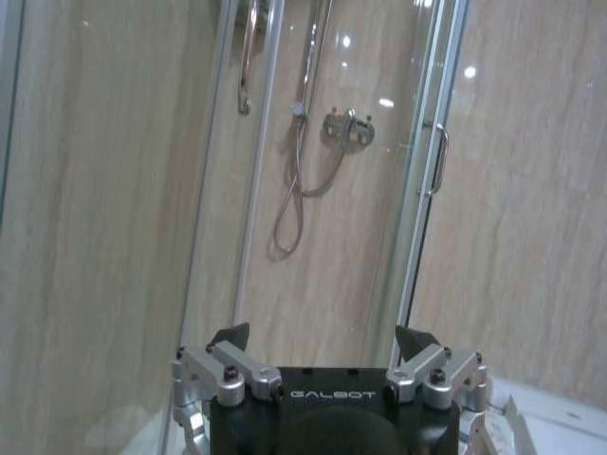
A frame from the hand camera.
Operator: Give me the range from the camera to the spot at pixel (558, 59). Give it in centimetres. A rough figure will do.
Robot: The camera is 124 cm from the spot at pixel (558, 59).
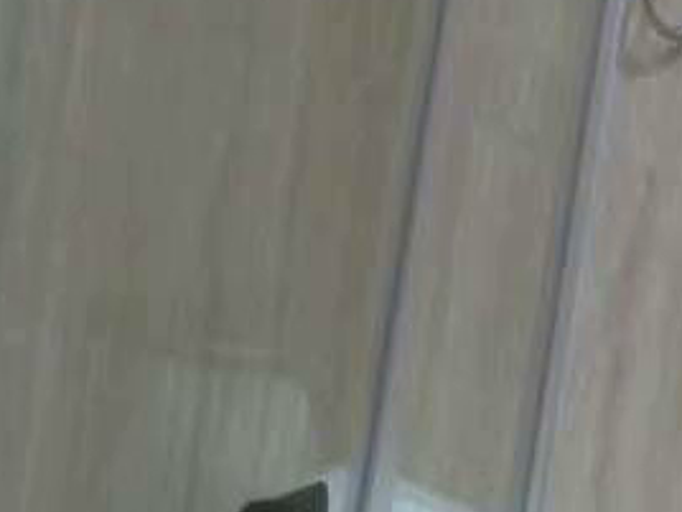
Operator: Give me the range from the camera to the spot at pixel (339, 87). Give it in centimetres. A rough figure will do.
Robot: The camera is 52 cm from the spot at pixel (339, 87).
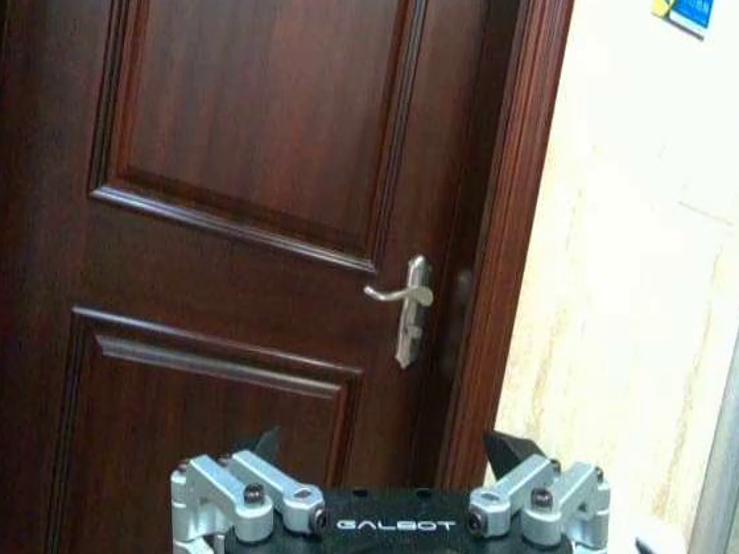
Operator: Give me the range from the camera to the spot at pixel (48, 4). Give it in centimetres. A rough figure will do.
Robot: The camera is 58 cm from the spot at pixel (48, 4).
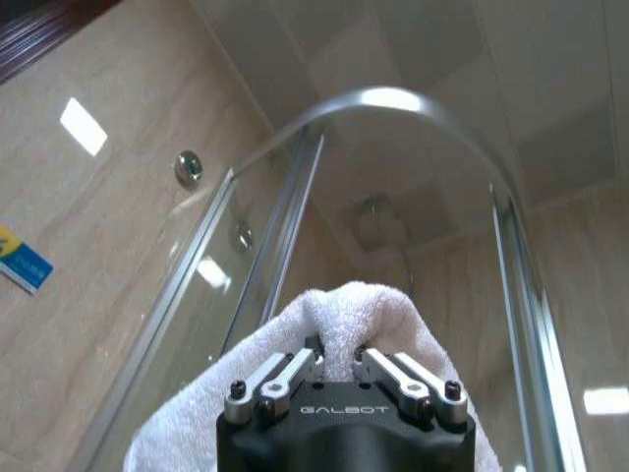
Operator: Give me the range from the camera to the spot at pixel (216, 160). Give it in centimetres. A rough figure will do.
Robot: The camera is 122 cm from the spot at pixel (216, 160).
